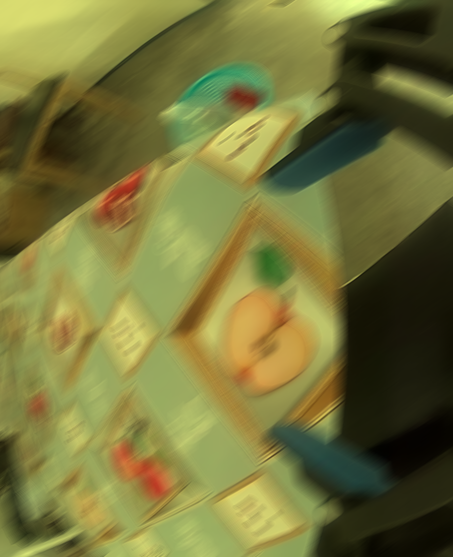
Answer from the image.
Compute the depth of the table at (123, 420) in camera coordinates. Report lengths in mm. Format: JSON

{"estimate_mm": 268}

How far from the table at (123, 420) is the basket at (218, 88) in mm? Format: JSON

{"estimate_mm": 728}

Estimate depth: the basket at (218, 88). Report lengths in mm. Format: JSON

{"estimate_mm": 617}

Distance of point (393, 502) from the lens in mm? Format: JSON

{"estimate_mm": 42}

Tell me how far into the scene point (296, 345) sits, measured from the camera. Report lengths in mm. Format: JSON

{"estimate_mm": 180}

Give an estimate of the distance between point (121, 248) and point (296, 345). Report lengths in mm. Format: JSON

{"estimate_mm": 192}

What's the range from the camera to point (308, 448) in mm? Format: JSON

{"estimate_mm": 85}

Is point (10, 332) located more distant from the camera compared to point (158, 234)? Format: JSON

{"estimate": true}

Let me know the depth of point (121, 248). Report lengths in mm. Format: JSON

{"estimate_mm": 276}

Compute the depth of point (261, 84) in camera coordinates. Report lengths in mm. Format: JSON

{"estimate_mm": 513}

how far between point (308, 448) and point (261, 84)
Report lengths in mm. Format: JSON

{"estimate_mm": 638}

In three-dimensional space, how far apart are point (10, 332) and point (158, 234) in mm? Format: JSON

{"estimate_mm": 522}

